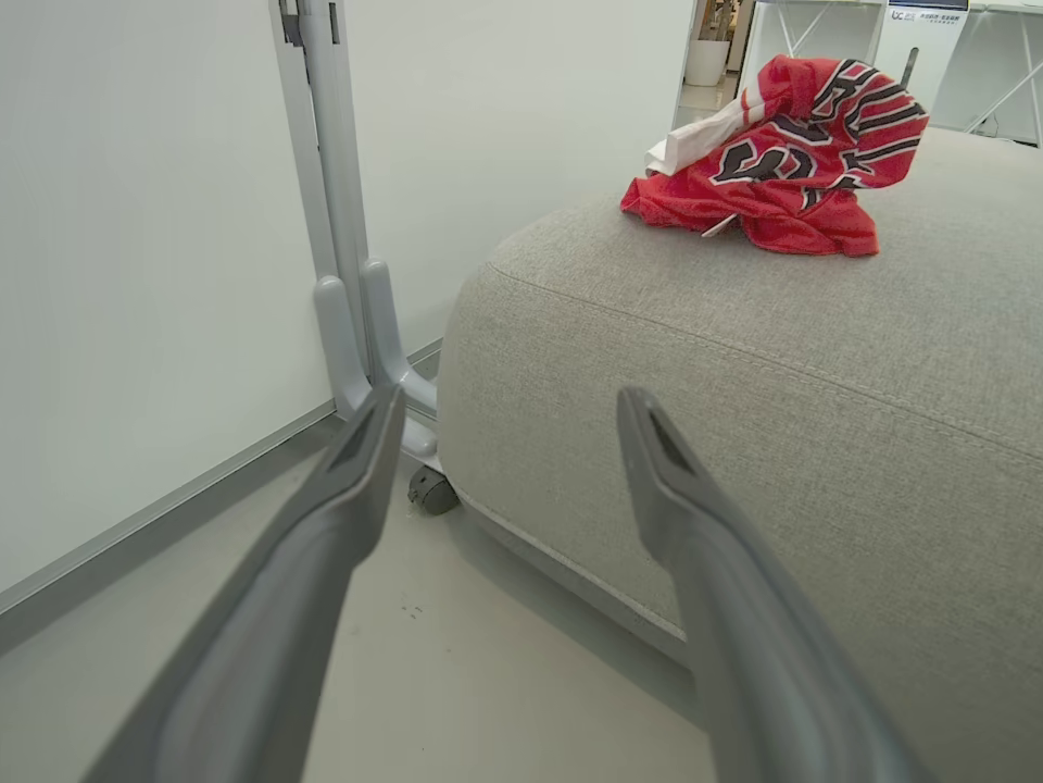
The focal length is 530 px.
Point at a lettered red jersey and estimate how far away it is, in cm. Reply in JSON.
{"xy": [777, 162], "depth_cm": 33.9}
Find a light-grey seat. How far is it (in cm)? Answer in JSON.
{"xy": [831, 413], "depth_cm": 27.9}
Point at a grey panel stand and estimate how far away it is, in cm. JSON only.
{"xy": [341, 218], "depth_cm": 59.9}
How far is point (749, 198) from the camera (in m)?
0.347
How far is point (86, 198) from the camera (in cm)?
39.5
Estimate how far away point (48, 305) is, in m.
0.399
